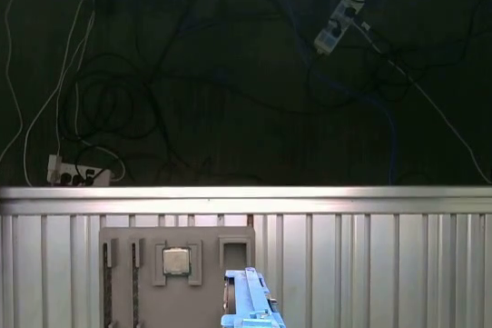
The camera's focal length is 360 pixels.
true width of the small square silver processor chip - 34mm
